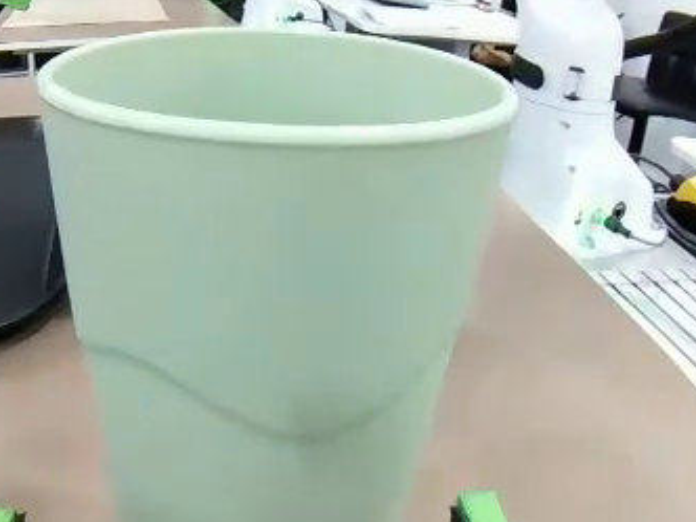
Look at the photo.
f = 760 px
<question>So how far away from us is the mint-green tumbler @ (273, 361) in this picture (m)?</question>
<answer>0.116</answer>
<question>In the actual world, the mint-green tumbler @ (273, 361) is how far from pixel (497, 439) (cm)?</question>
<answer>19.4</answer>
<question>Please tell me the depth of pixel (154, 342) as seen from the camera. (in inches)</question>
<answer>4.6</answer>
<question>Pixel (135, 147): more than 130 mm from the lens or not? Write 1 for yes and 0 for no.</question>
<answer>0</answer>
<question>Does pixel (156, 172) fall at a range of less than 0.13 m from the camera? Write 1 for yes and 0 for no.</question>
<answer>1</answer>
